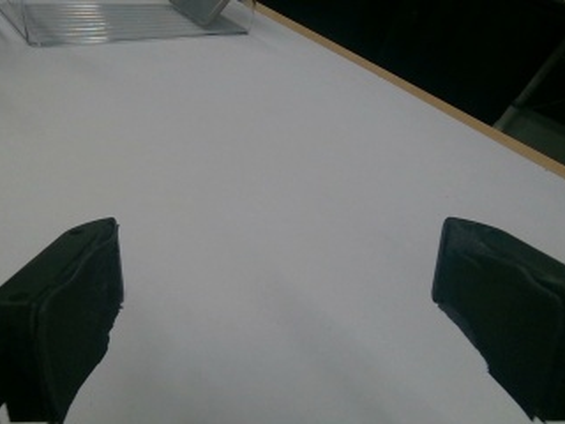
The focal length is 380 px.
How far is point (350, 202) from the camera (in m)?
0.259
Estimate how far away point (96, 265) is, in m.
0.078
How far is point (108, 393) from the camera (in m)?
0.139
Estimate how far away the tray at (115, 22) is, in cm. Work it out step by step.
Physical size ≈ 25.1 cm
Edge pixels: (11, 23), (251, 23)
Size in pixels = 251 - 11 = 240 px
Distance from the camera = focal length * physical size / size in pixels = 380 * 25.1 / 240 = 39.7 cm
